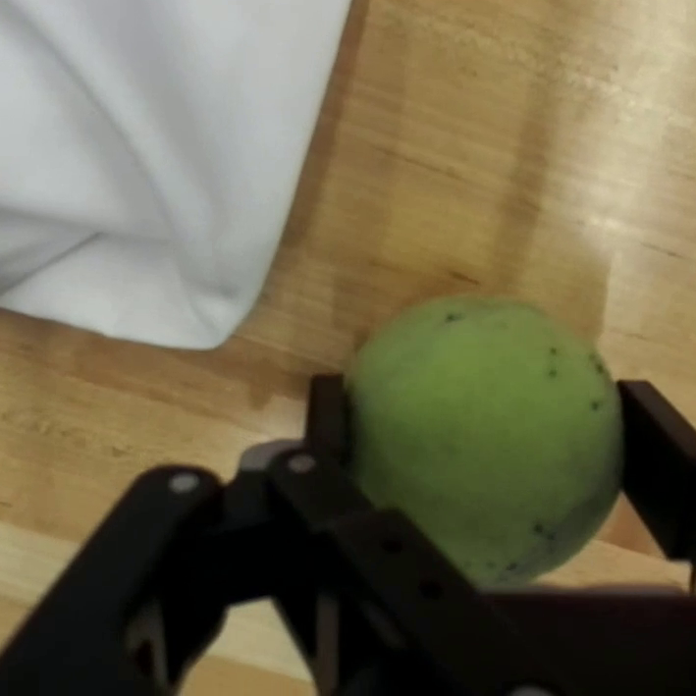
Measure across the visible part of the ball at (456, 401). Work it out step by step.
Real size ≈ 6.1 cm
Opposite edges: (373, 335), (604, 520)
Apparent size = √((604 − 373)² + (520 − 335)²) = 296 px
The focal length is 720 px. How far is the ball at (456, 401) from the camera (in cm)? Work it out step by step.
Distance from the camera = focal length × real size ÷ apparent size = 720 × 6.1 ÷ 296 = 14.8 cm
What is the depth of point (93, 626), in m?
0.083
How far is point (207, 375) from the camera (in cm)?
19.6
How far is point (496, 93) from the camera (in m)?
0.171
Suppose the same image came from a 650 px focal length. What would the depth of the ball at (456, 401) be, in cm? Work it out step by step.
Distance from the camera = focal length × real size ÷ apparent size = 650 × 6.1 ÷ 296 = 13.4 cm
